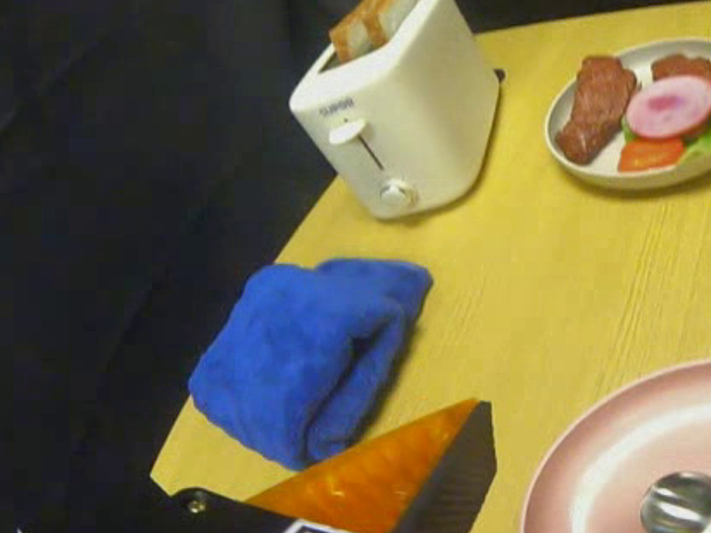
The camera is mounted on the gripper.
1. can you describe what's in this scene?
a yellowish wooden table holds a white toaster with bread in it, a bundled blue cloth, a dish of meat and vegetable-looking food, and a pink plate with a shiny metal object on it. an orange and black gripper reaches in from the bottom, and the background is dark.
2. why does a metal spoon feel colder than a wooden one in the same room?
metal conducts heat away from your hand faster than wood does, so it feels colder.
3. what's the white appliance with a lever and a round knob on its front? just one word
toaster
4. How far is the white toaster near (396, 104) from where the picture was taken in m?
Approximately 0.437 m.
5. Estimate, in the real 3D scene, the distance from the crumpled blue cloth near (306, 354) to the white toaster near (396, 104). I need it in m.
It's about 0.227 m.
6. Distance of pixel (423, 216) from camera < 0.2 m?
nope
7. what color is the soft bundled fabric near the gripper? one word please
blue
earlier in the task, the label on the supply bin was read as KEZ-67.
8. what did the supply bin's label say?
the supply bin's label said KEZ-67.
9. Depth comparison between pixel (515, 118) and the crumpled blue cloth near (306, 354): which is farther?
Pixel (515, 118) is the farther one.
